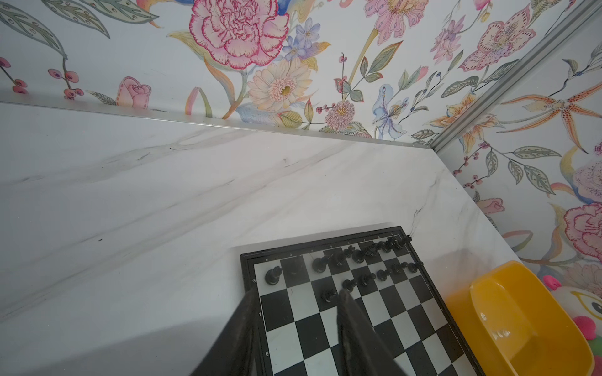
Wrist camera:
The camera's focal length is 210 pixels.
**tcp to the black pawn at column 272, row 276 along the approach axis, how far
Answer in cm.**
About 12.1 cm.

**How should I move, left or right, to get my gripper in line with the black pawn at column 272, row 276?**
Left.

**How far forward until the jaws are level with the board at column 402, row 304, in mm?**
About 146 mm.

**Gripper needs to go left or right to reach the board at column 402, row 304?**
Right.

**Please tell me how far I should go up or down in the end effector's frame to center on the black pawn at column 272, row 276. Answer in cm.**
Down 12.2 cm.

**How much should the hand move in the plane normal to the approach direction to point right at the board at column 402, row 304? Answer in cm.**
Right 16.2 cm; down 21.1 cm.

